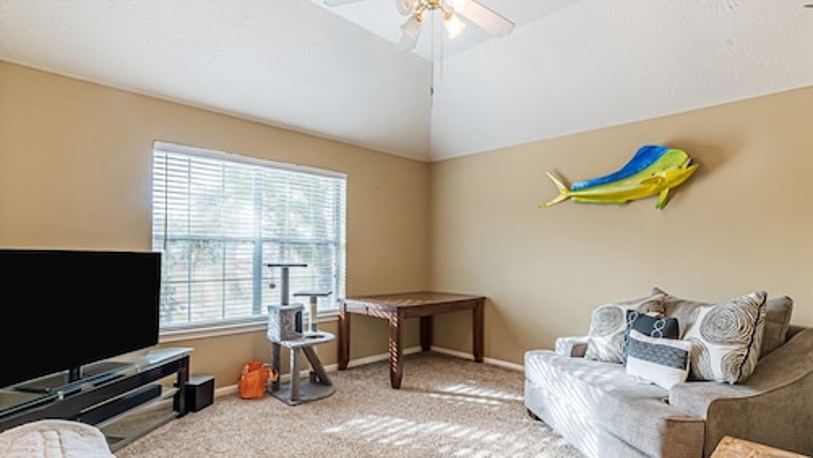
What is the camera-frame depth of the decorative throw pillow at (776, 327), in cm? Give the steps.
Edges: (790, 297), (762, 358)
True size across the line of sight: about 37.0 cm
Size in the image = sqrt((790 - 762)^2 + (358 - 297)^2) = 67 px
Focal length: about 440 px
Depth = focal length * true size / size in the image = 440 * 37.0 / 67 = 243.0 cm
